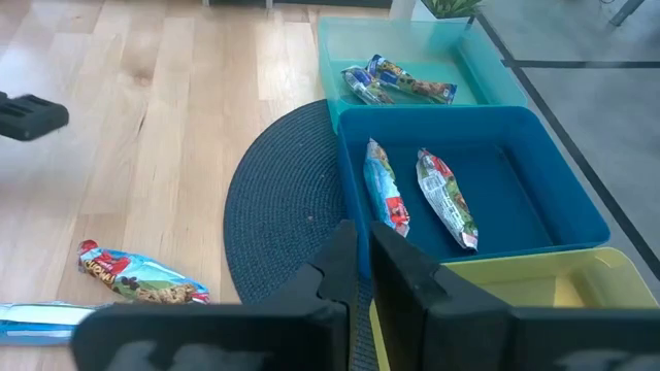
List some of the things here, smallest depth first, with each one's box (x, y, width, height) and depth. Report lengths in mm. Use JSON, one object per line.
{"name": "snack bar wrapper", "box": [0, 302, 100, 44], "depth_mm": 264}
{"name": "snack bar wrapper", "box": [78, 240, 131, 64], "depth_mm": 293}
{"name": "yellow plastic bin", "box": [370, 247, 288, 124], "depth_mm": 344}
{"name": "snack bar wrapper", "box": [364, 139, 45, 98], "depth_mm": 373}
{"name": "dark round woven placemat", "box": [224, 100, 153, 271], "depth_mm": 388}
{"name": "snack bar wrapper", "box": [417, 149, 60, 103], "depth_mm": 398}
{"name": "blue plastic bin", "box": [338, 106, 271, 171], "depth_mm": 438}
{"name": "snack bar wrapper", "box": [341, 66, 53, 39], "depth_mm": 485}
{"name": "snack bar wrapper", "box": [366, 55, 91, 49], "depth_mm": 502}
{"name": "blue plastic bin", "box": [319, 18, 208, 114], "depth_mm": 570}

